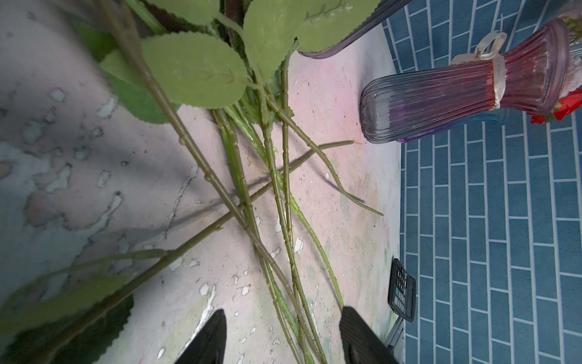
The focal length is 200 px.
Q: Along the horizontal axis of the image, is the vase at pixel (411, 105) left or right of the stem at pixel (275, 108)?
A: right
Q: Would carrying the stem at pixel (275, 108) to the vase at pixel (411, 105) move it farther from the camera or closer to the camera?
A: farther
